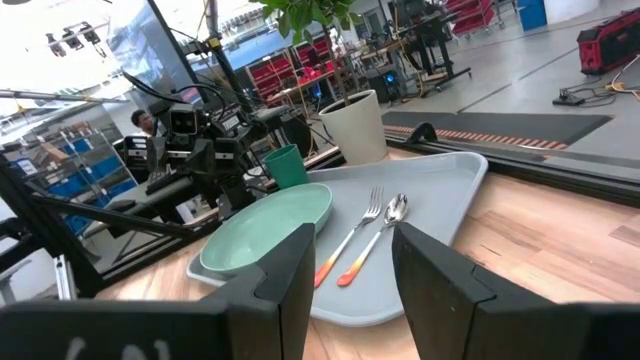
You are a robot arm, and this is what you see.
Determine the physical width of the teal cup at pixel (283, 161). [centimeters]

7.1 cm, roughly.

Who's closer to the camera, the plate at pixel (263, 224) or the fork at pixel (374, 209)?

The fork sits closer.

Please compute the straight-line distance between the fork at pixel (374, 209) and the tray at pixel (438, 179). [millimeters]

116 mm

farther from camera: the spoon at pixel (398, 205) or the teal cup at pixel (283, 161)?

The teal cup is farther.

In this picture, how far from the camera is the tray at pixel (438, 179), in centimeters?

The camera is 52.6 cm from the tray at pixel (438, 179).

